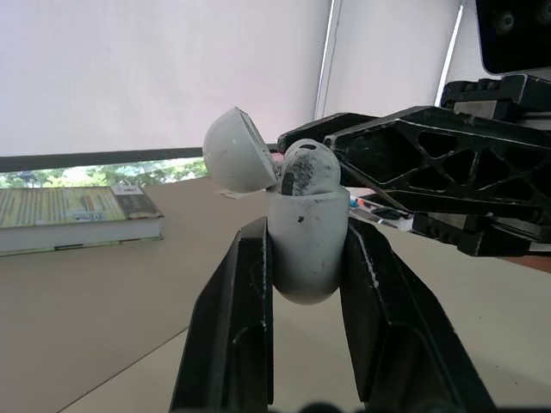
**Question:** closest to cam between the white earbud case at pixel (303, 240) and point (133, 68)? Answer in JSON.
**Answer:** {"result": "white earbud case at pixel (303, 240)"}

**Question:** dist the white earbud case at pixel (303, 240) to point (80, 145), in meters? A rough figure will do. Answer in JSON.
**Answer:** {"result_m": 0.76}

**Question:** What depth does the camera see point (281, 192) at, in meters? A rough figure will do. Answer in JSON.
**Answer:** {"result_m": 0.08}

